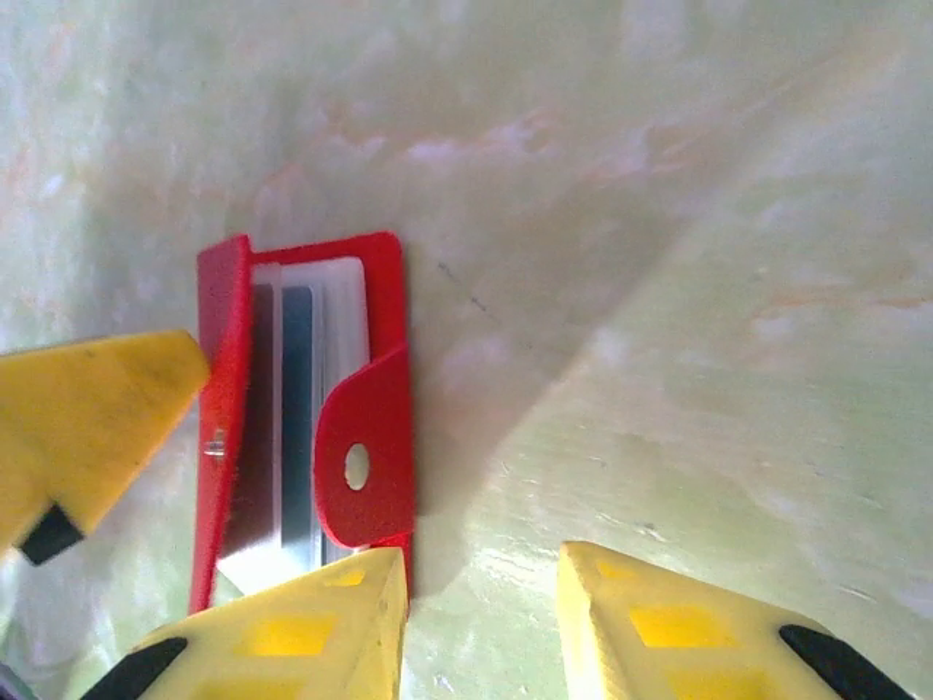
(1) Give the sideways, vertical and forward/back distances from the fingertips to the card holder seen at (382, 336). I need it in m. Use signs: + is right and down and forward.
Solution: [-0.025, -0.012, +0.072]
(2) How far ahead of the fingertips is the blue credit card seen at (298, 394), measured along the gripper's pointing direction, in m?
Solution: 0.069
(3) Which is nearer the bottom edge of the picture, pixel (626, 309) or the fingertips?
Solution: the fingertips
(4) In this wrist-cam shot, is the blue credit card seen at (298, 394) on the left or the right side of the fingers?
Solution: left
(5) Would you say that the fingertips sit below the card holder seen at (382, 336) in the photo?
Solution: yes
